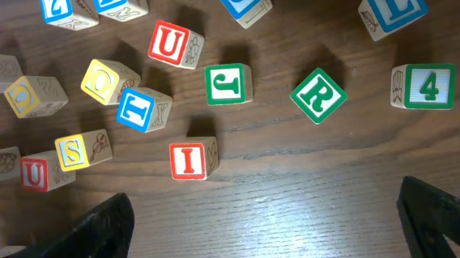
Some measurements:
Query: Which way would a fan aimed from the yellow-topped cube at (110,77) at the block at (393,6) push the air, right or left as seen by the camera?
a. right b. left
Result: a. right
Query: Which is horizontally closer to the image's right edge, the wooden cube at (193,154) or the yellow-topped cube at (110,77)?
a. the wooden cube b. the yellow-topped cube
Result: a. the wooden cube
Query: Facing the lens head-on, would the block at (393,6) be off to your left or right?
a. right b. left
Result: b. left
